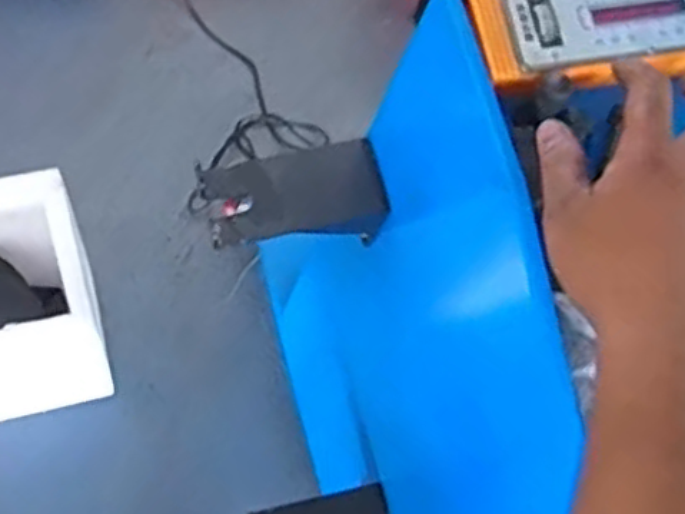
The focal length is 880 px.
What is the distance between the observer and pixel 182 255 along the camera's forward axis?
1.511 metres

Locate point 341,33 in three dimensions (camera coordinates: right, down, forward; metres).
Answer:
(-0.007, -0.412, 1.655)

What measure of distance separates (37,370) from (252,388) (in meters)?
0.350

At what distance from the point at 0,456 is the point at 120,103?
0.651 meters

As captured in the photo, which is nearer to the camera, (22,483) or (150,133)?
(22,483)

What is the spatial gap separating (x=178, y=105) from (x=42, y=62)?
0.269 m

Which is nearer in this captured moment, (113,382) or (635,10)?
(635,10)

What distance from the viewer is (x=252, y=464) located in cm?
141.3

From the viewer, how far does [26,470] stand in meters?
1.359

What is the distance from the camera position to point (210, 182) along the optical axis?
27.97 inches

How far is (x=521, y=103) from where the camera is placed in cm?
54.2

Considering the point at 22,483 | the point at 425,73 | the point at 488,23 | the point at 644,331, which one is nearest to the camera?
the point at 644,331

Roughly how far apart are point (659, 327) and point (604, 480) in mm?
72

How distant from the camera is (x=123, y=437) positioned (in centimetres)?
141.2

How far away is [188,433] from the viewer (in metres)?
1.427

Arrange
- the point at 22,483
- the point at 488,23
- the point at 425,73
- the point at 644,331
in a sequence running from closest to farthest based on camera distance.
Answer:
the point at 644,331 < the point at 488,23 < the point at 425,73 < the point at 22,483

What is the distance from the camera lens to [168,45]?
1.593 meters

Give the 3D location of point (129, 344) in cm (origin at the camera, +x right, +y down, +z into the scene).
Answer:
(-36.2, 14.8, 146.2)

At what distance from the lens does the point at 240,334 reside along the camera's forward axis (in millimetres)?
1469

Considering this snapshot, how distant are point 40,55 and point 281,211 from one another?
1053 millimetres

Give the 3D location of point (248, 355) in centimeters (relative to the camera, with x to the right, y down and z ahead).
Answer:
(-15.9, 16.4, 146.1)

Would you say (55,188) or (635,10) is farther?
(55,188)

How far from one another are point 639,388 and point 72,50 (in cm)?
139.1
